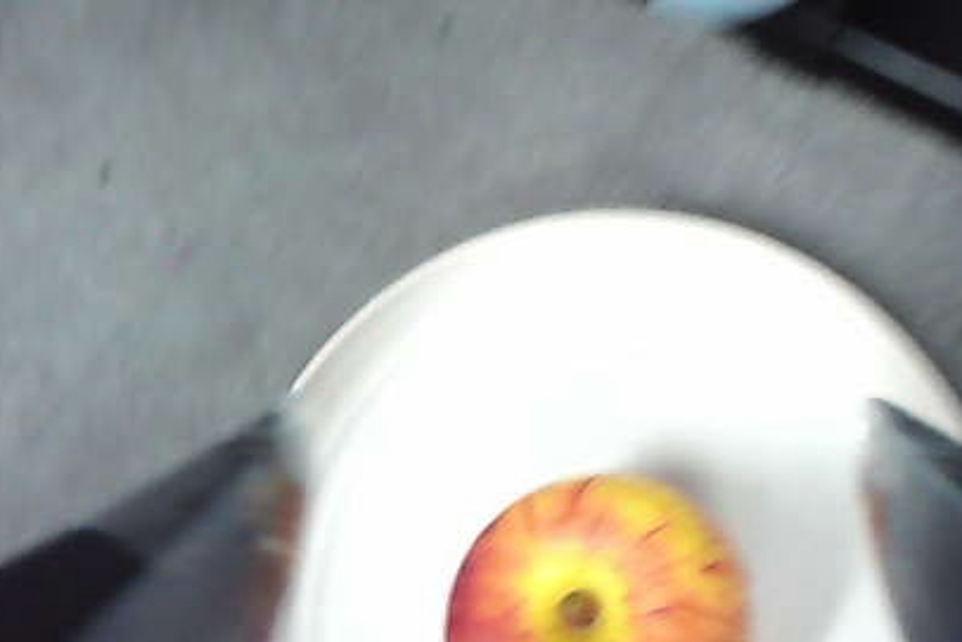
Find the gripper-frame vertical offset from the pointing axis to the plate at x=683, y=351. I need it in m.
Down by 0.069 m
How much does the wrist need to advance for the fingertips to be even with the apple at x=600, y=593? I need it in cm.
6.5 cm
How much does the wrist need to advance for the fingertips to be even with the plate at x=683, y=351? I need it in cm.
15.1 cm
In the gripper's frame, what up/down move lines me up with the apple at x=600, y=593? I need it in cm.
Down by 8.0 cm
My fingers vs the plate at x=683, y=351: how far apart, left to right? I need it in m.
Right by 0.027 m
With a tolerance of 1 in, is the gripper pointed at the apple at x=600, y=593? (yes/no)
No
